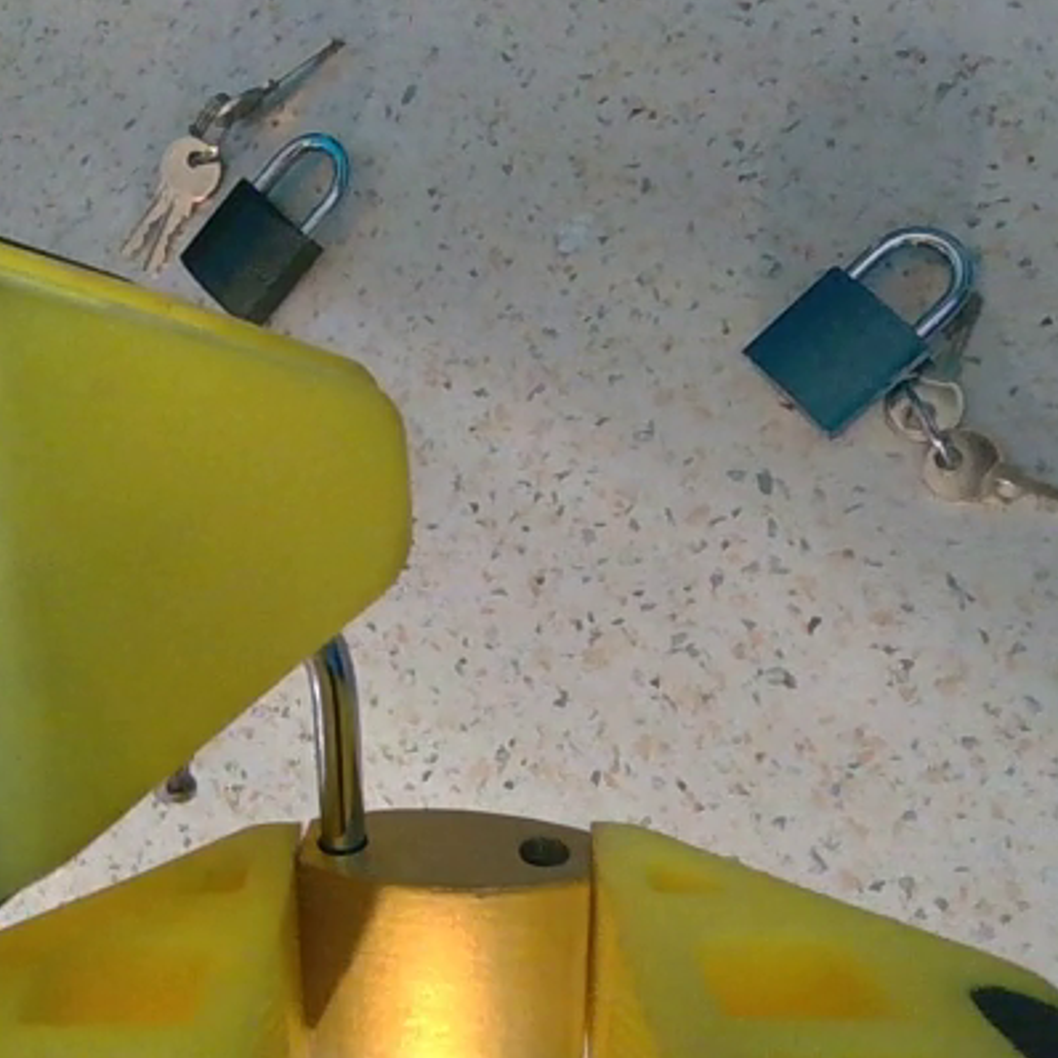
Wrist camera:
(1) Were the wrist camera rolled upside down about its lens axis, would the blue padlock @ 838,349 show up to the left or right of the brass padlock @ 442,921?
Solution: left
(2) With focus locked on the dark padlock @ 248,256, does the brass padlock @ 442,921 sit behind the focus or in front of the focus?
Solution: in front of the focus
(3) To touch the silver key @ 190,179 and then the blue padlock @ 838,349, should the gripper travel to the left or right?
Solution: right
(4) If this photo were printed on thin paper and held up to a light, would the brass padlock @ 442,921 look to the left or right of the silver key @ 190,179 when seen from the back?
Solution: left
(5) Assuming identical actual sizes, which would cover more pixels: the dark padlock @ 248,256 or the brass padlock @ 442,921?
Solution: the brass padlock
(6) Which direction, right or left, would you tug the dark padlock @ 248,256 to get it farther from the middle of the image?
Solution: left
